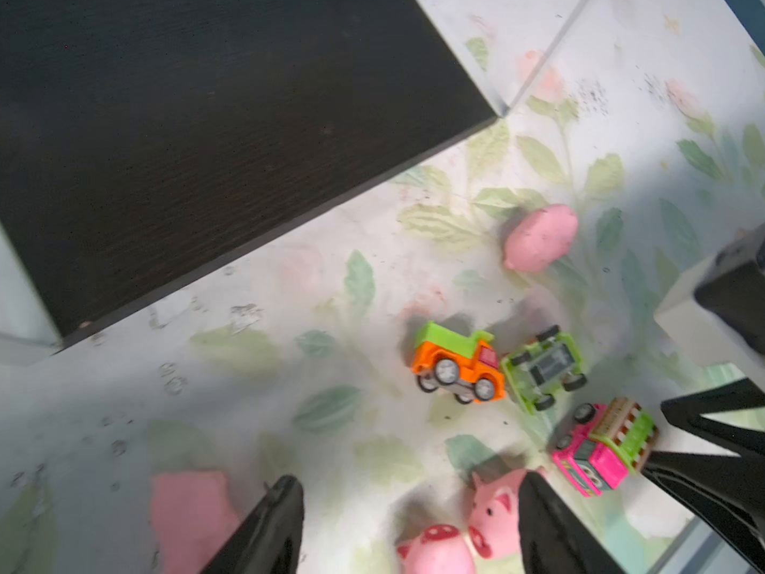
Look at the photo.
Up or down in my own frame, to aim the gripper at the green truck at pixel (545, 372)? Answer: down
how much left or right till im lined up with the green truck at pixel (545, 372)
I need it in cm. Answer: right by 7.0 centimetres
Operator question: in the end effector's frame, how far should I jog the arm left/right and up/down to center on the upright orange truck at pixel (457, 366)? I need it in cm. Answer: right by 2.4 centimetres / down by 2.9 centimetres
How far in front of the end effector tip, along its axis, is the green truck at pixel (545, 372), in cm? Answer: 8.2 centimetres
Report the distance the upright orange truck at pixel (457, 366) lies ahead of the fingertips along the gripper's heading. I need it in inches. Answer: 3.0 inches
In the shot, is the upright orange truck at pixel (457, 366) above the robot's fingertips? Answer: yes
